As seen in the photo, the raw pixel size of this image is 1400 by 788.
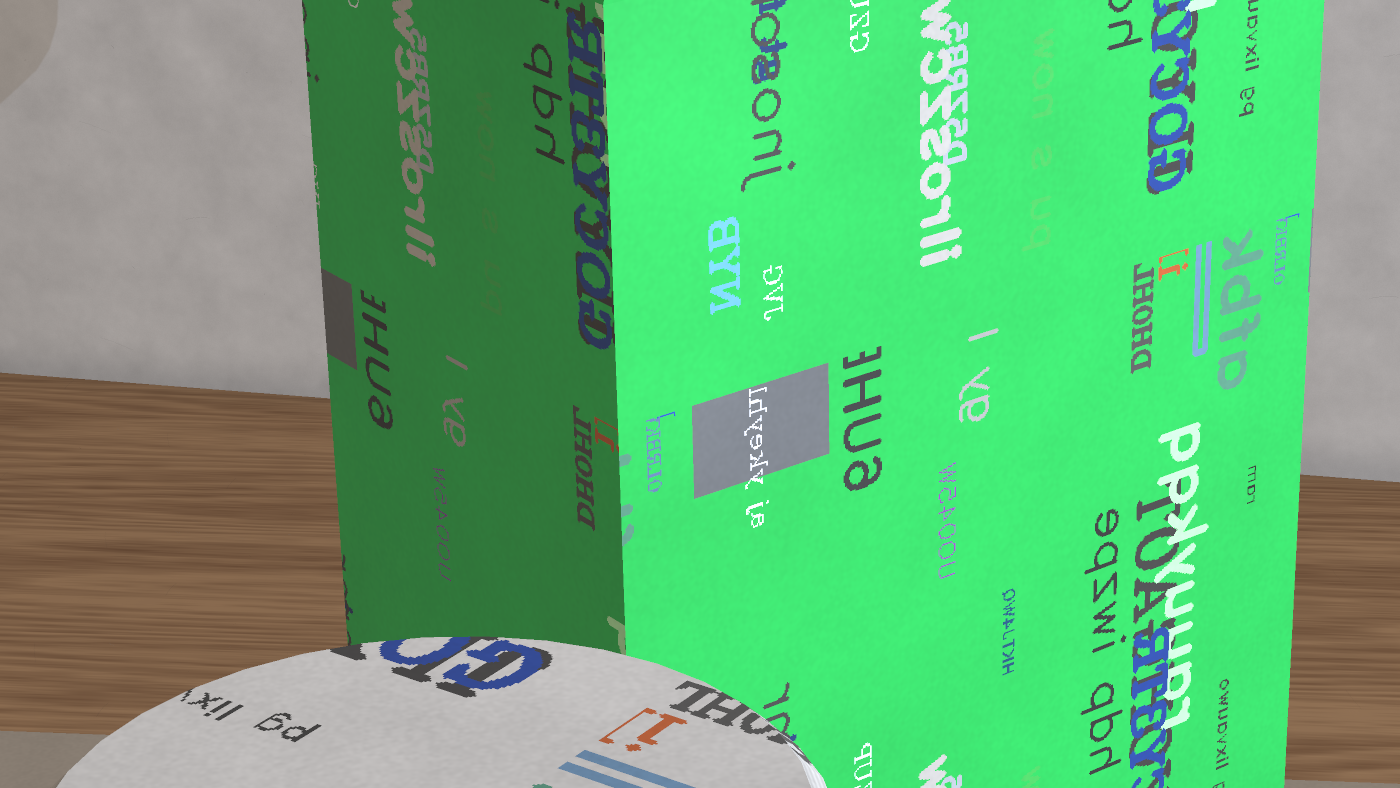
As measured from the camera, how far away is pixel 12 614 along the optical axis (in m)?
2.604

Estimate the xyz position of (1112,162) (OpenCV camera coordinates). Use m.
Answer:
(0.048, -0.027, 0.401)

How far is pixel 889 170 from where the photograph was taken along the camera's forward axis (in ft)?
1.246

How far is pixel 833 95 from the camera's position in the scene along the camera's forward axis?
0.372m

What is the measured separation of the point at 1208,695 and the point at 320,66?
139 millimetres

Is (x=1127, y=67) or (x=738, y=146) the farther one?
(x=1127, y=67)

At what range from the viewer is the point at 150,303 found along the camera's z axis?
2.973 meters

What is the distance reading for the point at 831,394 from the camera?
0.385m

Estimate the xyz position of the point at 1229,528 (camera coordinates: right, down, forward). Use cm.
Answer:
(6.7, 1.7, 43.4)

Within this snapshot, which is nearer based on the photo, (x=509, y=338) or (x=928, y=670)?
(x=509, y=338)

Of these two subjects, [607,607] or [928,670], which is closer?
[607,607]

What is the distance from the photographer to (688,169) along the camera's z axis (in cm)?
36.3

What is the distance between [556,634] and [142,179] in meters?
2.586

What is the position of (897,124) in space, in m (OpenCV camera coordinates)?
(0.022, -0.030, 0.378)

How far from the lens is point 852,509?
393 mm

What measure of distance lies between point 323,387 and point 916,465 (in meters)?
2.592

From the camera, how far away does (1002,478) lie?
40.6 cm

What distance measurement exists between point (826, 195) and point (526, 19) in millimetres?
39

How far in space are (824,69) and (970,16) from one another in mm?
21

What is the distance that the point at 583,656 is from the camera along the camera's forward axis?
324 mm

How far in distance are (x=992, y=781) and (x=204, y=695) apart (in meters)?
0.133
